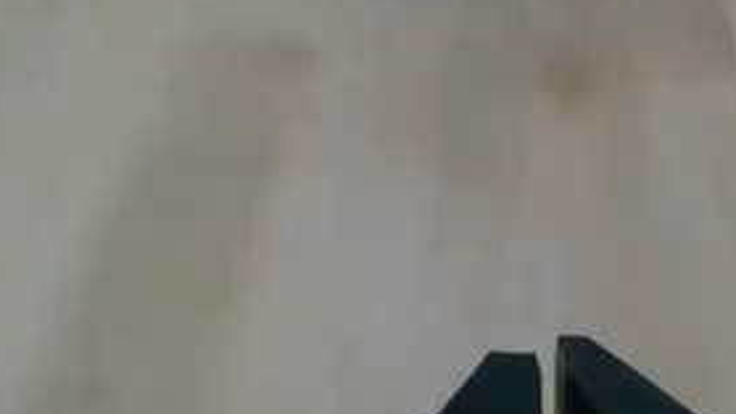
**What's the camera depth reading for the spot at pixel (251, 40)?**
28.5 centimeters

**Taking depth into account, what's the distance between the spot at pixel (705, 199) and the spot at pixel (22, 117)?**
20.3 centimeters

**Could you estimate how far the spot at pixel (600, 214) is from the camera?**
22.5 centimeters

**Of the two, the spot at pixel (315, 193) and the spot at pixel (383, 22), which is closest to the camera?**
The spot at pixel (315, 193)

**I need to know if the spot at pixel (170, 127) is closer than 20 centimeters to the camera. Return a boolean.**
False

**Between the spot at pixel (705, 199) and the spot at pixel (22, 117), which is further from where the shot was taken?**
The spot at pixel (22, 117)

